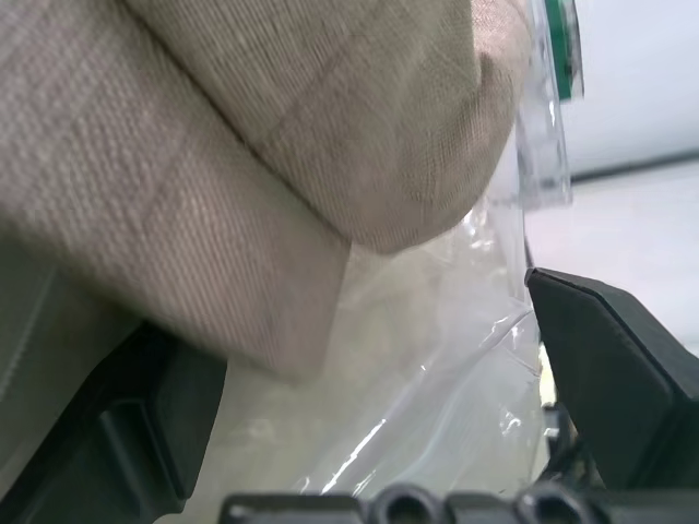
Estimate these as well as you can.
1. Could you estimate how far point (611, 338) is from the camera (meters)?
about 0.073 m
2. Range to point (246, 225) (meters)?
about 0.061 m
3. is point (419, 218) nearer to camera compared to point (160, 44)
Yes or no?
no
4. Need depth of point (665, 365) from the camera. Answer in meters.
about 0.064 m
5. Let me know the depth of point (184, 376). Answer in meters.
about 0.069 m
6. How far away from the viewer does point (632, 337) sit (meters)?
about 0.070 m
7. Determine the distance from point (611, 338) to point (665, 365). Answer in meters.
about 0.010 m
8. how far is it point (160, 44) to point (246, 225)
Answer in meters.
about 0.026 m
